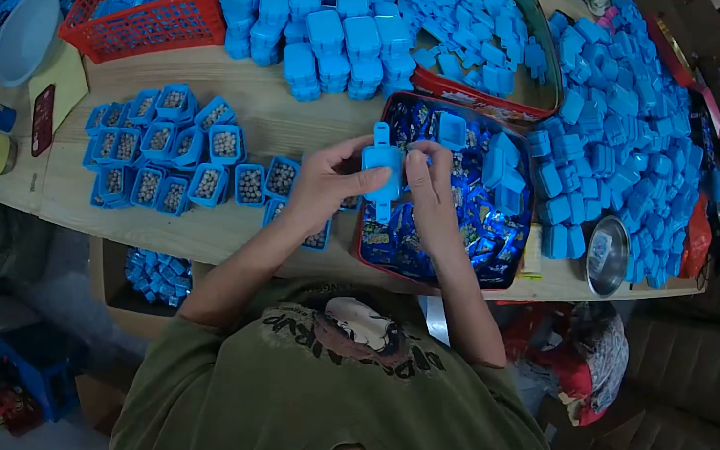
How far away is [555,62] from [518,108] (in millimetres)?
173

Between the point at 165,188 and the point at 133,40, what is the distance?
1.052 ft

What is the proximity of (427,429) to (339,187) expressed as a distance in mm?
236

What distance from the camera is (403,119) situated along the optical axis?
404 mm

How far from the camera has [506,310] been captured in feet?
3.685

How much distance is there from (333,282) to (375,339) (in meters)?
0.121

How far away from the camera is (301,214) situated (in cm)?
30.0

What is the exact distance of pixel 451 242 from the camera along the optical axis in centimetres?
29.8

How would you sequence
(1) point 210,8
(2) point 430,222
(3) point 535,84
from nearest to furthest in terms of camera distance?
(2) point 430,222 → (1) point 210,8 → (3) point 535,84

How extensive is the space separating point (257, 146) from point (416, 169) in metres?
0.268

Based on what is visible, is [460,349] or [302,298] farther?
[302,298]

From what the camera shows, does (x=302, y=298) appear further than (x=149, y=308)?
No

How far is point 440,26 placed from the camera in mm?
442

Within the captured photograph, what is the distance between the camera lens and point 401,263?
1.397ft

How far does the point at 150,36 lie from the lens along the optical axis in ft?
1.190

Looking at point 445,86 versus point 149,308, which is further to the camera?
point 149,308

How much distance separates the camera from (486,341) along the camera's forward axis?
0.334m

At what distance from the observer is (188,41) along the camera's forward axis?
1.318 feet

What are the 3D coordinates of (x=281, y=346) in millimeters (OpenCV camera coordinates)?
(-69, 108, 244)

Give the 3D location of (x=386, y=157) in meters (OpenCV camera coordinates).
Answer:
(0.027, -0.068, 0.298)

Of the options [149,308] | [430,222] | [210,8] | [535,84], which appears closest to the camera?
[430,222]

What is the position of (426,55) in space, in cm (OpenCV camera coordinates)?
(12.0, -29.3, 45.3)

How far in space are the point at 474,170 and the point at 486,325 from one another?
0.763 ft
